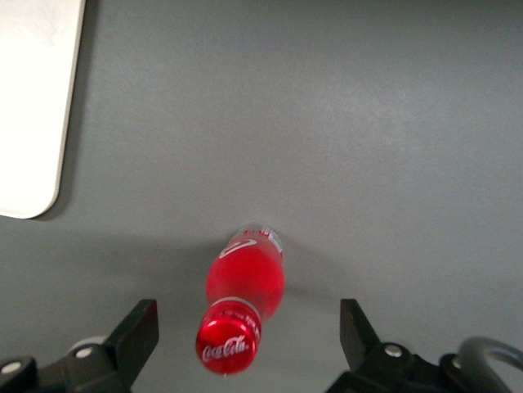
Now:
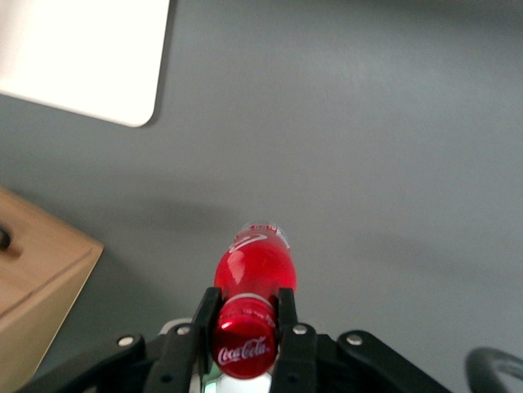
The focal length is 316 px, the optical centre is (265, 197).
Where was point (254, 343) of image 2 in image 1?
moved
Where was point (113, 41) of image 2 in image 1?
out of view
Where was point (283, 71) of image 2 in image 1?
[275, 114]
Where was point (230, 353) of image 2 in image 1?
moved
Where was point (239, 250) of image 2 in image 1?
moved
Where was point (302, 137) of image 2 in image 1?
[317, 222]
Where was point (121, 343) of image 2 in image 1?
on the gripper
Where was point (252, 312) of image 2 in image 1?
moved
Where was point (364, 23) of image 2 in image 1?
[401, 29]
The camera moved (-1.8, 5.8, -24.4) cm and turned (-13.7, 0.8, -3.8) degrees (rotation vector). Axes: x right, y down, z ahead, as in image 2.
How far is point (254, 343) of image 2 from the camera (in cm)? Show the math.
Match in image 1: it moved, so can't triangulate
Depth by eye ~ 12.5 cm
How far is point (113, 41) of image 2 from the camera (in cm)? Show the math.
Match in image 1: out of view, so can't triangulate
Depth by eye ~ 51.6 cm
